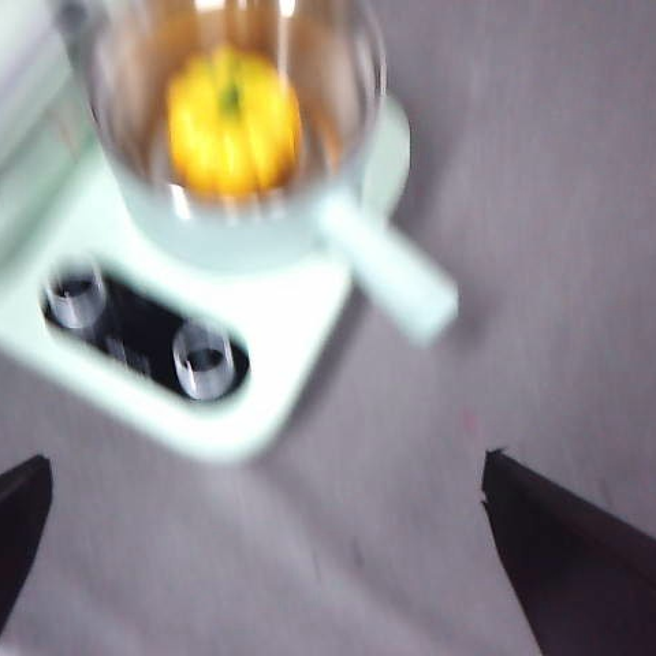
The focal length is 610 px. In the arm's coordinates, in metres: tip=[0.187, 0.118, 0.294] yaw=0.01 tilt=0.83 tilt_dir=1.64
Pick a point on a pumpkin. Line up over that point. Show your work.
Pumpkin: pixel (233, 120)
Spot straight below the gripper: (294, 577)
Gap right in the picture ≈ -0.031 m
Gap up in the picture ≈ 0.235 m
Picture right, in the arm's axes = (cos(yaw), sin(yaw)) = (cos(0.01), sin(0.01)) = (1.000, 0.010)
Picture up, in the arm's axes = (-sin(yaw), cos(yaw)) = (-0.010, 1.000)
Move = gap right × picture right + gap up × picture up = -0.031 × (1.000, 0.010) + 0.235 × (-0.010, 1.000) = (-0.033, 0.235) m
New position = tip + move = (0.187, 0.118) + (-0.033, 0.235) = (0.154, 0.353) m
Length of the move = √((-0.033)² + 0.235²) = 0.237 m
Lined up before the move (within 0.02 m)? 0.237 ≥ 0.02, so no
